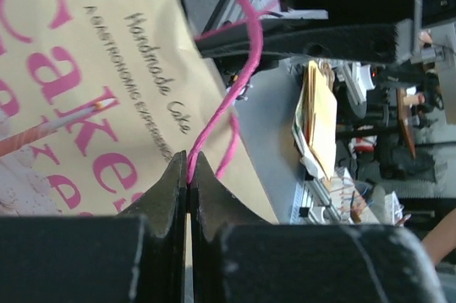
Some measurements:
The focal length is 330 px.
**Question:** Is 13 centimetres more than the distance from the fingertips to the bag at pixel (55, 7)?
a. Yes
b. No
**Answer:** a

